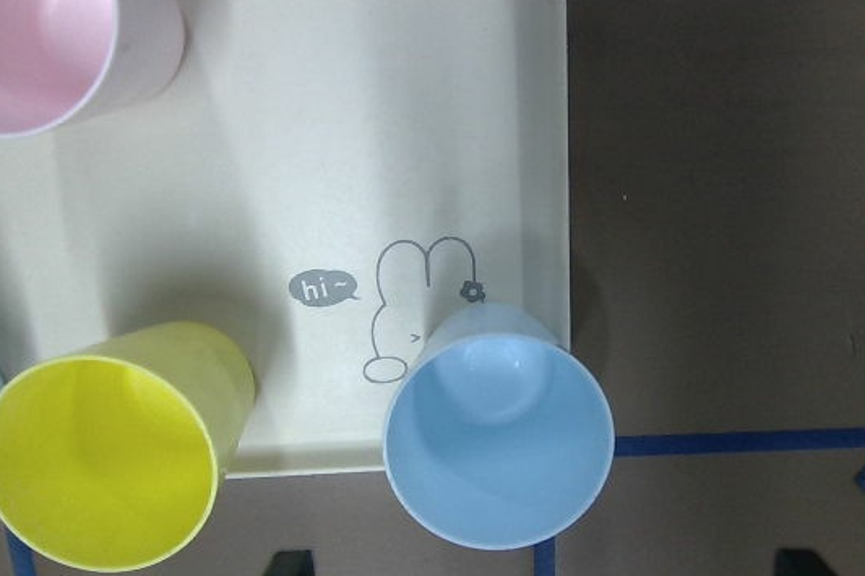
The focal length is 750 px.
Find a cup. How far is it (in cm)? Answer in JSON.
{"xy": [107, 445], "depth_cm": 28.3}
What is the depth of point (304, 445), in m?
0.333
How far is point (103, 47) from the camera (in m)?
0.282
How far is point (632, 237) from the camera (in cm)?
31.9
